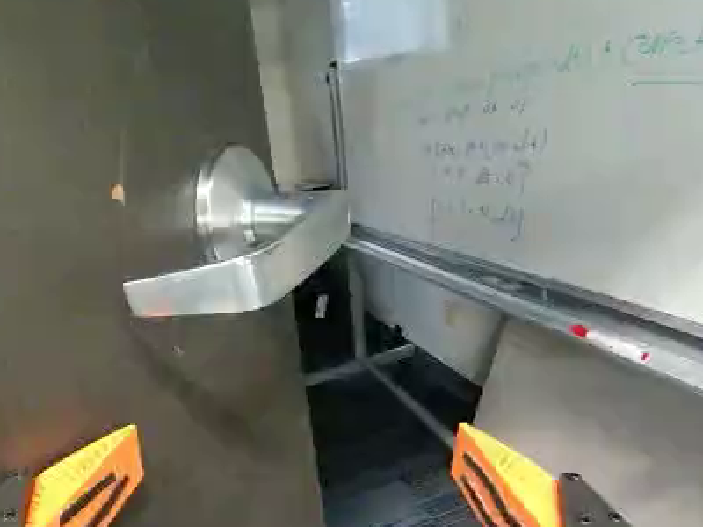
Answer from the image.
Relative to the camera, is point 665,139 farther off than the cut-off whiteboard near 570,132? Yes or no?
No

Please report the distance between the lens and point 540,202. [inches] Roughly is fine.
35 inches

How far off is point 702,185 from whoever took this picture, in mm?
648 millimetres

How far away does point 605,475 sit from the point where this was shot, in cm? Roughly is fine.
96 centimetres

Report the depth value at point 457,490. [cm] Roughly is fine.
122 centimetres

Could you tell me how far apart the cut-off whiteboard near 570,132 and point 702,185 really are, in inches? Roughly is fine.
9 inches

